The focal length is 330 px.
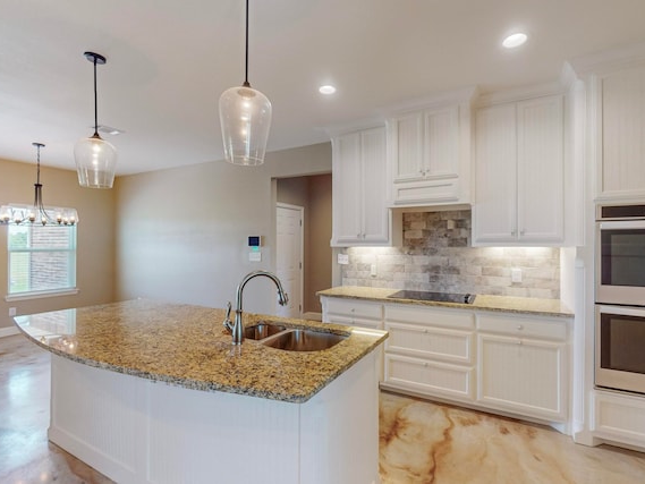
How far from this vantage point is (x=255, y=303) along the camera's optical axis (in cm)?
470

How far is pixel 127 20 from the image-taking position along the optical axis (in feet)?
6.00

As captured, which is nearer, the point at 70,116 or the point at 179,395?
the point at 179,395

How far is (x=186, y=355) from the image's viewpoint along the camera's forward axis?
153 centimetres

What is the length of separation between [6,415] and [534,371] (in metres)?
4.22

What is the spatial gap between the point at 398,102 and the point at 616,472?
119 inches

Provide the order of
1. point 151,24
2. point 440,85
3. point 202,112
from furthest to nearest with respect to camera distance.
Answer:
point 202,112 → point 440,85 → point 151,24

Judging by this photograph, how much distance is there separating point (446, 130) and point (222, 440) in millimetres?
2796

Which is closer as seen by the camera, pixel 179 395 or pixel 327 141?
pixel 179 395

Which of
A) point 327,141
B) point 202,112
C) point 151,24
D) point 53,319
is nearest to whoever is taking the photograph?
point 151,24

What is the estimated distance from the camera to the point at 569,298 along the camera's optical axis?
2.63 m

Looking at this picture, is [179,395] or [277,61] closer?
[179,395]

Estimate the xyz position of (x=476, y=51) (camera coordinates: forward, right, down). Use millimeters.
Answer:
(2225, 1006, -1247)

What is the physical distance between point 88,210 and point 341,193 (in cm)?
496

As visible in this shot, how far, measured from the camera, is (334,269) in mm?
3995

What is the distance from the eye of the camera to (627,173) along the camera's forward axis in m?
2.27

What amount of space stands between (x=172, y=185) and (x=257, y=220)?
1916mm

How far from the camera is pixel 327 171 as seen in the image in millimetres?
4231

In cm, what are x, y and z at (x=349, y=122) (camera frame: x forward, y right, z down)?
(348, 28, -124)

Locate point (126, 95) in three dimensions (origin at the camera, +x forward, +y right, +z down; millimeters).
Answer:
(2775, -1664, -1238)

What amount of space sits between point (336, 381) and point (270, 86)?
7.44 ft

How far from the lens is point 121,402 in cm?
180

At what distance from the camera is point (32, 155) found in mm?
4666
